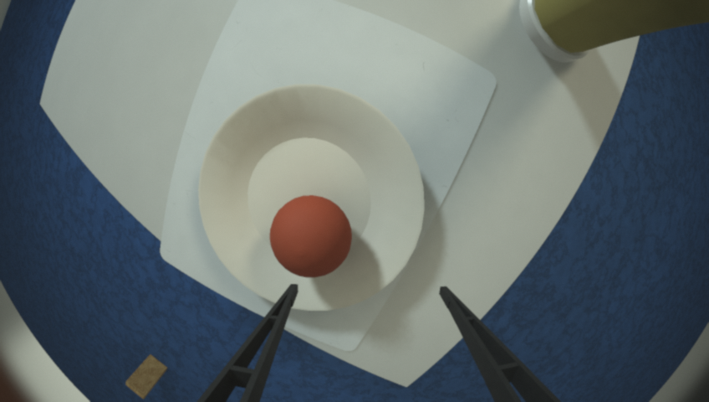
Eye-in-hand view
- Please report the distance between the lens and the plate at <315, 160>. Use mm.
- 239 mm.
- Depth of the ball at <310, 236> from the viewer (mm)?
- Its depth is about 187 mm.
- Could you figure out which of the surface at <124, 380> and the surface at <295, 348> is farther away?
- The surface at <124, 380> lies farther out.
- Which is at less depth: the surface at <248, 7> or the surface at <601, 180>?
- The nearer one is the surface at <248, 7>.
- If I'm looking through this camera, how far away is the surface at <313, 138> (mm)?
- Depth: 234 mm.
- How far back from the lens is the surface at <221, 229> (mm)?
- About 245 mm from the camera.
